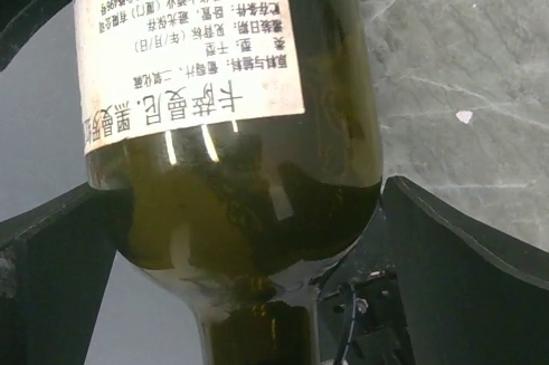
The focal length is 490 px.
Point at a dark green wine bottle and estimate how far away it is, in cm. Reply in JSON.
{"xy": [233, 135], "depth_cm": 9.8}
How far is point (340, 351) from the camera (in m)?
0.37
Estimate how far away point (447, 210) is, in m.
0.11
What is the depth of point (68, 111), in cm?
40.8
